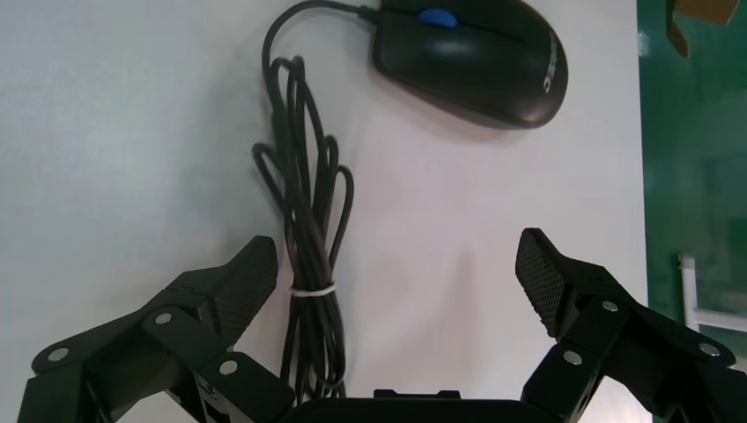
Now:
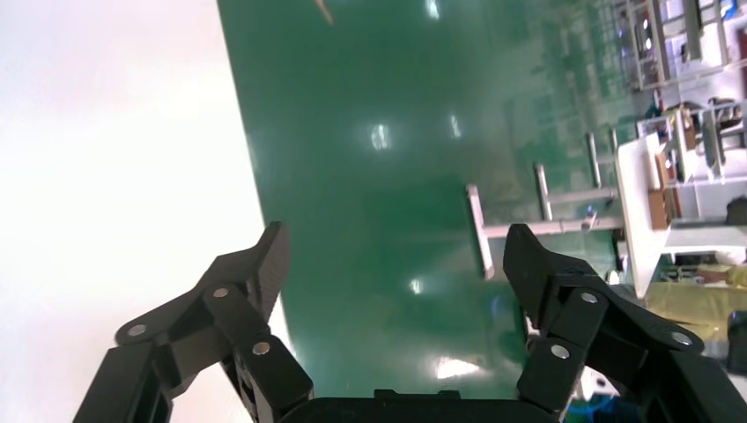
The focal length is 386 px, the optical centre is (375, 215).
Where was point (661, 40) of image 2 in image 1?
out of view
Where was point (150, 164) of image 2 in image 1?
[563, 181]
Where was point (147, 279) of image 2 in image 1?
hidden
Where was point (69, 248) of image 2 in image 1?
[493, 259]
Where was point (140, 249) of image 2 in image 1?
hidden
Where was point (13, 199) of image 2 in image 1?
[466, 199]
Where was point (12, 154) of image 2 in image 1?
[472, 154]
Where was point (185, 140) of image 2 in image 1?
[592, 161]
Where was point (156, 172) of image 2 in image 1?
[566, 191]
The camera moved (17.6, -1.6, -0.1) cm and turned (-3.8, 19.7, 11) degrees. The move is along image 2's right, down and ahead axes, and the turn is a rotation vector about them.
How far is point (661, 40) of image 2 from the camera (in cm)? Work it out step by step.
Match in image 1: out of view, so can't triangulate
Depth by eye ≈ 428.9 cm
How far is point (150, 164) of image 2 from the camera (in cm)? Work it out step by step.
Match in image 1: (563, 181)
Lens distortion: small
Corrected for the turn = (563, 181) rotated by (3.8, -19.7, -11) degrees = (408, 139)
Disparity in x = 408 − 150 = 258 px
Pixels from centre = 408 − 375 = 33 px
Depth = (focal length × move right − pixels from centre × move ahead) ÷ disparity = (386 × 17.6 − 33 × (-0.1)) ÷ 258 = (6793.6 − (-3.3)) ÷ 258 = 6796.9 ÷ 258 = 26.3 cm
